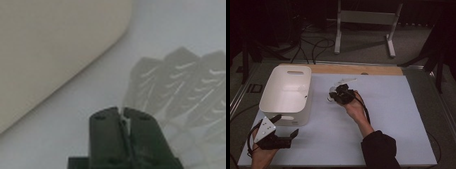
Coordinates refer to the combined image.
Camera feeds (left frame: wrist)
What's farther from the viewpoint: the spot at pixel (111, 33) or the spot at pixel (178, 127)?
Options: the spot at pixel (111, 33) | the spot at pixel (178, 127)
the spot at pixel (111, 33)
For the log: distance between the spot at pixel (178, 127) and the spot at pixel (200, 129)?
1.0 centimeters
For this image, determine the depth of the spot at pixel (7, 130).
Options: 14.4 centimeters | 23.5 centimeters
23.5 centimeters
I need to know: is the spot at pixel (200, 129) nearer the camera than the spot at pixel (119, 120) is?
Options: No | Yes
No
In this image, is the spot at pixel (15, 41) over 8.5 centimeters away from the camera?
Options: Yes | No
Yes
